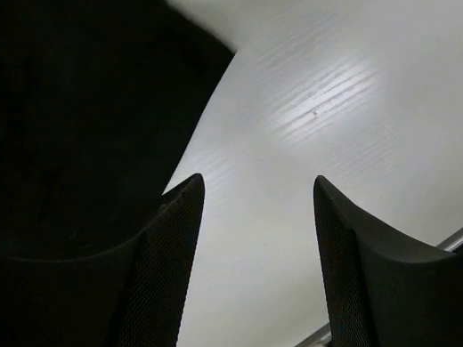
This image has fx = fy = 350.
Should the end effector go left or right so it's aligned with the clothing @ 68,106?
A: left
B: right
A
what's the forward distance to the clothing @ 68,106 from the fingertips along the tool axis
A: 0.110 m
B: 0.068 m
B
